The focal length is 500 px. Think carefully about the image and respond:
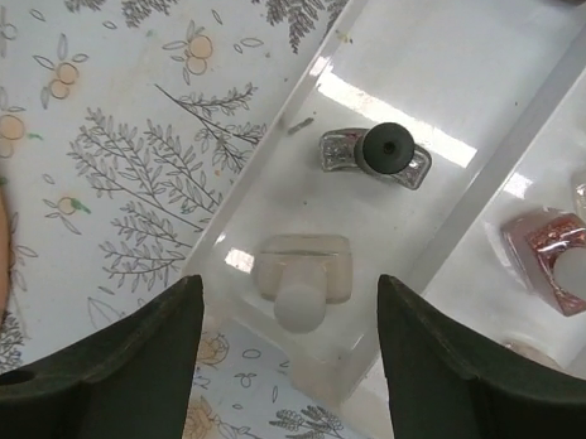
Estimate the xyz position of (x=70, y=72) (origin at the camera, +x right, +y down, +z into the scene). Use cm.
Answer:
(-9.7, -6.4, 21.6)

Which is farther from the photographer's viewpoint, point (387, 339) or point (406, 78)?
point (406, 78)

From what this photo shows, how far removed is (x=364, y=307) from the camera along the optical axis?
216 mm

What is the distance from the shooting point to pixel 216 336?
0.744 feet

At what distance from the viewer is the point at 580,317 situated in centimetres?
20.8

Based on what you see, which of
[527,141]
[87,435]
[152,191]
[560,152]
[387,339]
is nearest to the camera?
[87,435]

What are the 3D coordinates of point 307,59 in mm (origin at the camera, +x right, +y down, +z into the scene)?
(6, -66, 206)

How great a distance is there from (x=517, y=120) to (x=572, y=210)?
0.044 meters

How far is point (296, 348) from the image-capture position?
223 millimetres

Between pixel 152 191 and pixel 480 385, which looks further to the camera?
pixel 152 191

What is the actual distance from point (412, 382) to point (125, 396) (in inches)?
2.23

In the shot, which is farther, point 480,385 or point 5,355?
point 5,355

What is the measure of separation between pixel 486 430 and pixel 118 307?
0.649 ft

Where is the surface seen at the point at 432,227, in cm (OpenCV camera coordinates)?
(5.9, 0.3, 20.9)

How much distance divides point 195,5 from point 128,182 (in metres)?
0.081

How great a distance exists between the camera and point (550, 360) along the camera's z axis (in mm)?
202

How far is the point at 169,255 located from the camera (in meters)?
0.223

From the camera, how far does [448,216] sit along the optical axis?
0.207 metres

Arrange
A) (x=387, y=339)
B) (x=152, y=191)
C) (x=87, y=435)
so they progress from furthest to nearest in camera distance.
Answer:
1. (x=152, y=191)
2. (x=387, y=339)
3. (x=87, y=435)

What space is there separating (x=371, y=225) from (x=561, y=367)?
0.103 m

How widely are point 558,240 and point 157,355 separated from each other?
0.142 m

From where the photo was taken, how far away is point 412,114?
203mm

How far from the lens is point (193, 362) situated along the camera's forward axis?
135mm
